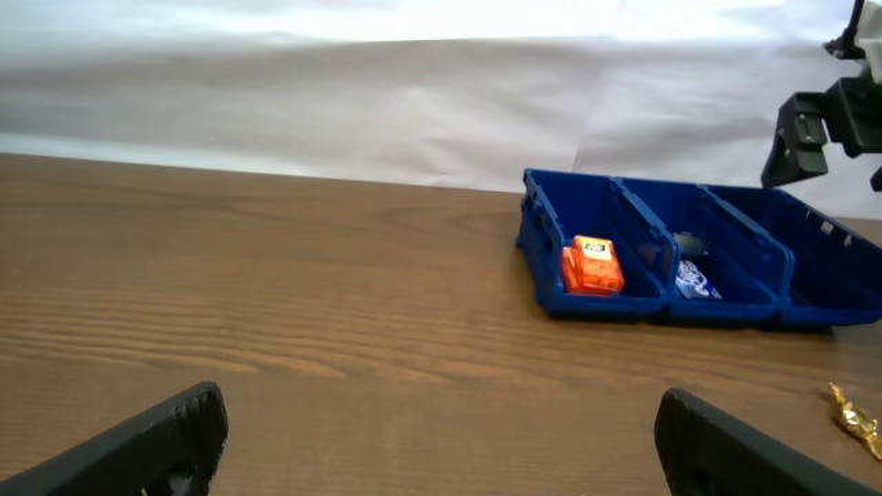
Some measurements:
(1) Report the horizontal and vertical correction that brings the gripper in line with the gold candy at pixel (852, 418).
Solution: 28.6 cm right, 17.2 cm down
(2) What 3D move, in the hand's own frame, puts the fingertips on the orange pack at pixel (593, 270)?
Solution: 12.3 cm right, 11.6 cm down, 27.7 cm forward
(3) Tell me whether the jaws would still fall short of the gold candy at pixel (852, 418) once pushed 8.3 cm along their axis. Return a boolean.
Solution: true
